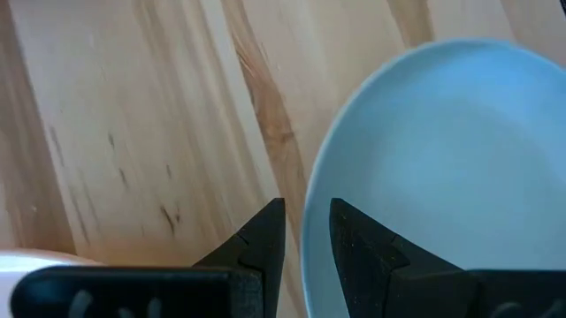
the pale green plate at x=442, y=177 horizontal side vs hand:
Right.
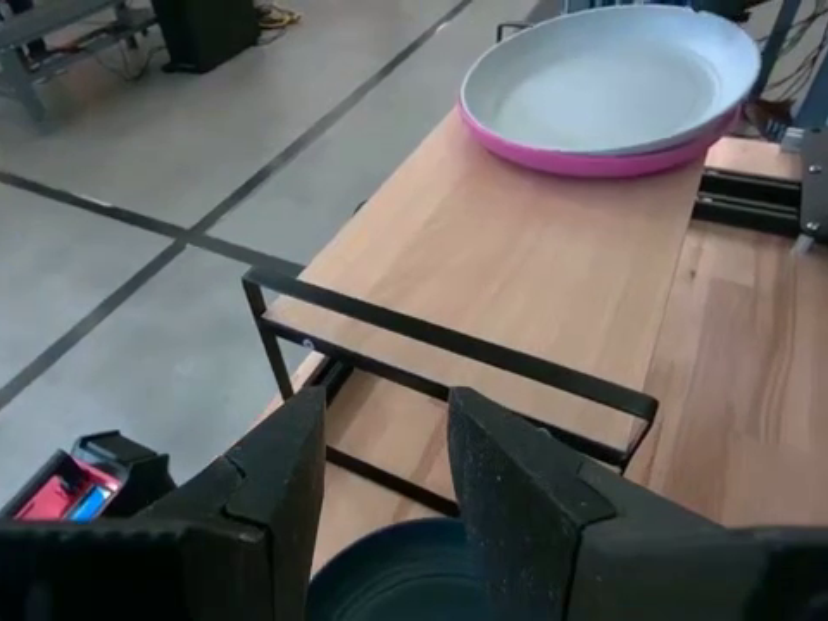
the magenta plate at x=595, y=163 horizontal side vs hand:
Right.
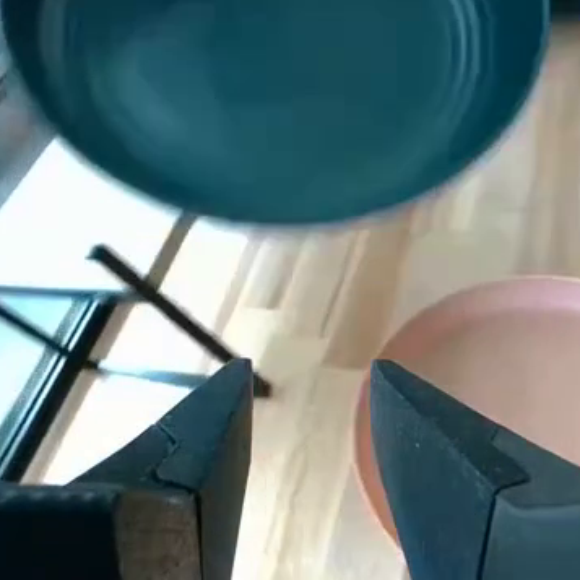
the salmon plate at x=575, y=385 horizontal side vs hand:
Right.
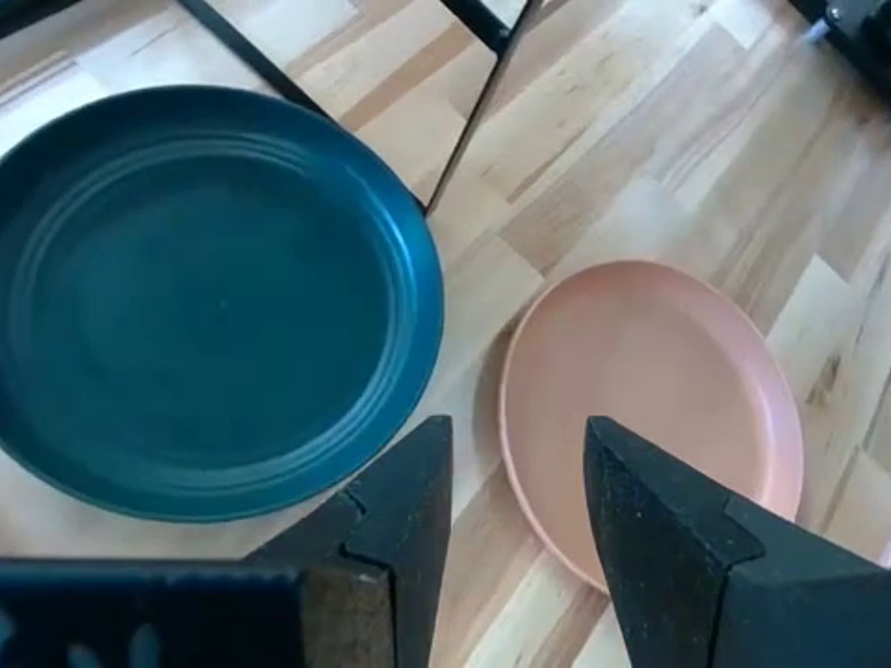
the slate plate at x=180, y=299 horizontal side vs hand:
Left.
